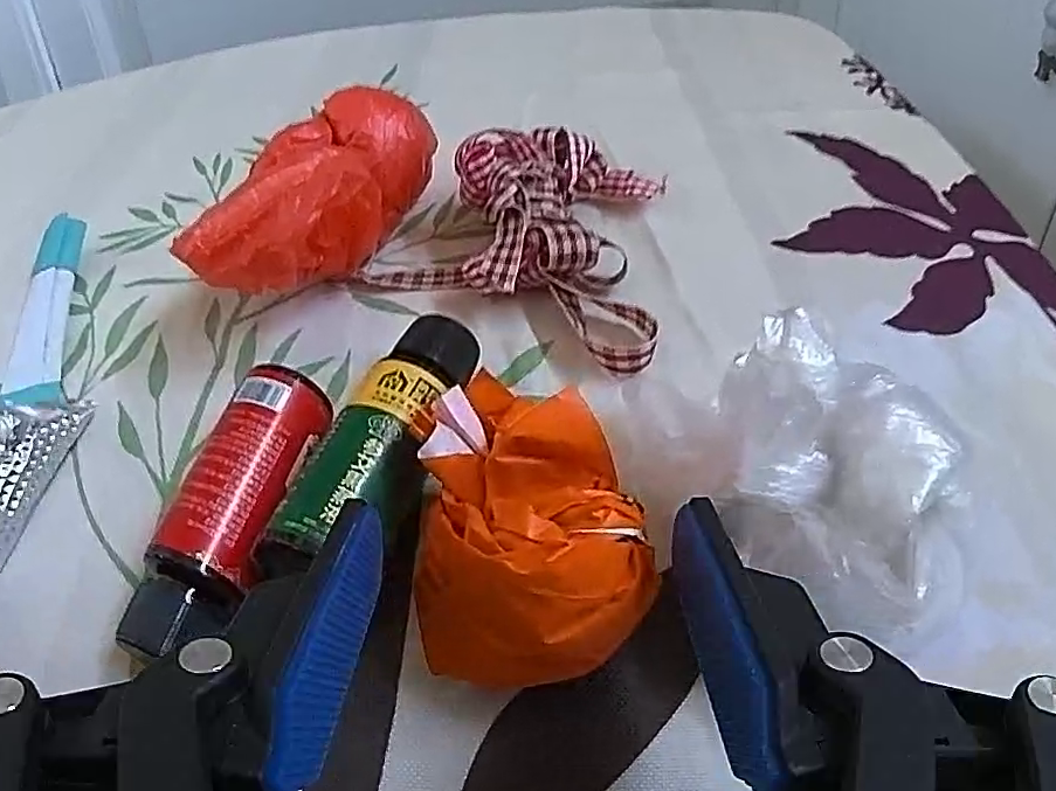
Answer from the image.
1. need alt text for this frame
Gripper jaws open around a crumpled orange bundle on a leaf-patterned tablecloth, with bottles, ribbon and plastic nearby.
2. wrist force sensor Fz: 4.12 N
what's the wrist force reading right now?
The wrist force sensor reads 4.12 N.
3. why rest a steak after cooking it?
Resting lets the juices settle so less runs out when you cut it.
4. How much is the width of the crumpled orange paper wad seen at (528, 555) in meters?
0.036m.
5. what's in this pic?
A gripper with blue pads is over a table holding two small bottles, crumpled orange and red bundles, a checked ribbon, clear plastic and a few items at the left edge.
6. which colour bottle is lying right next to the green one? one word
Red
